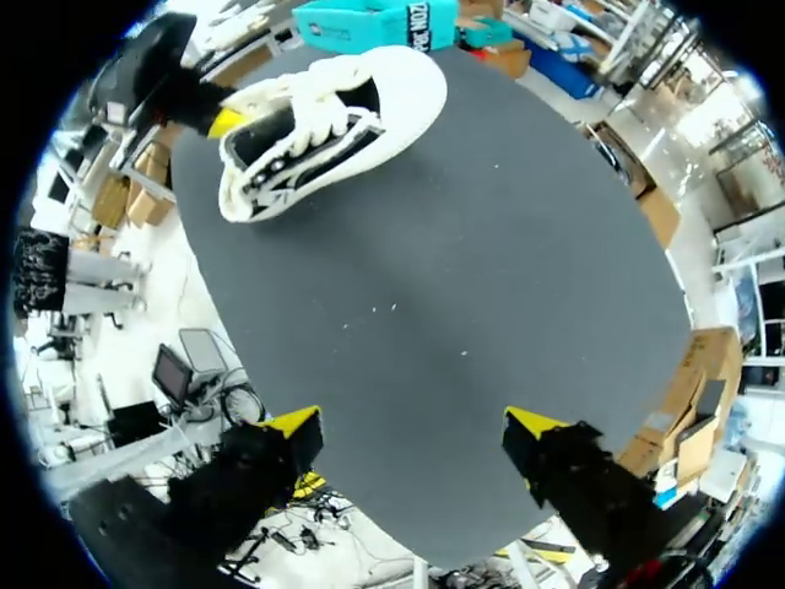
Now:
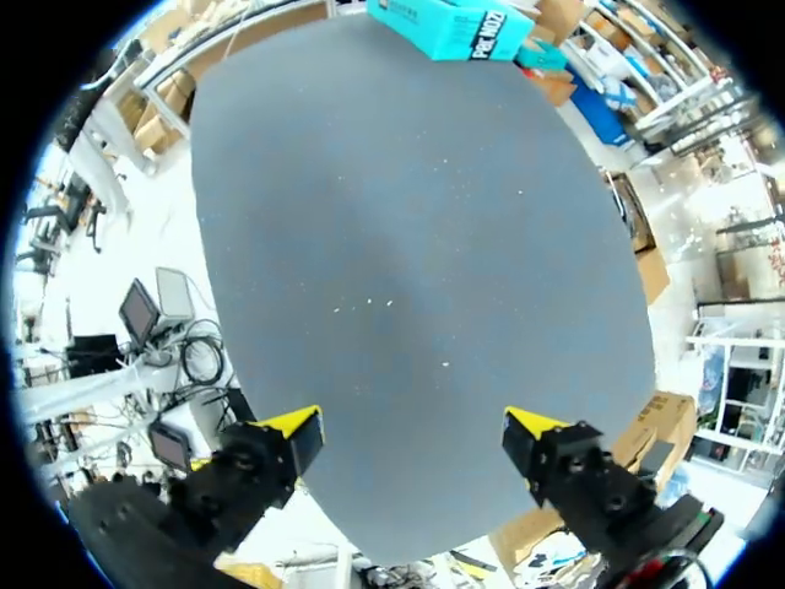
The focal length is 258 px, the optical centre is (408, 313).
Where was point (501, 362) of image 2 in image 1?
[522, 343]
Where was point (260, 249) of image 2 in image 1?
[265, 285]
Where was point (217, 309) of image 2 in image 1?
[235, 347]
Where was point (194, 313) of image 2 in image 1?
[226, 364]
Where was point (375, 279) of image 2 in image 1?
[378, 288]
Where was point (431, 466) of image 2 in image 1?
[472, 464]
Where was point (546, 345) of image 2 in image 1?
[566, 316]
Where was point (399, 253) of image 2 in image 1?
[395, 258]
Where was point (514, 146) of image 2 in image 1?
[484, 127]
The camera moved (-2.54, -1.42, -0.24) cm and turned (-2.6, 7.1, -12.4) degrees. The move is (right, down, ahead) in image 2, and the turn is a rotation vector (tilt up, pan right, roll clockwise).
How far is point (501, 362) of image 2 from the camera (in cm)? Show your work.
Same point in image 1: (522, 343)
Lens distortion: too large to triangulate
Depth ≈ 30.8 cm
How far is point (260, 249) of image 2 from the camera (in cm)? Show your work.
Same point in image 1: (265, 285)
Lens distortion: too large to triangulate
Depth ≈ 27.4 cm
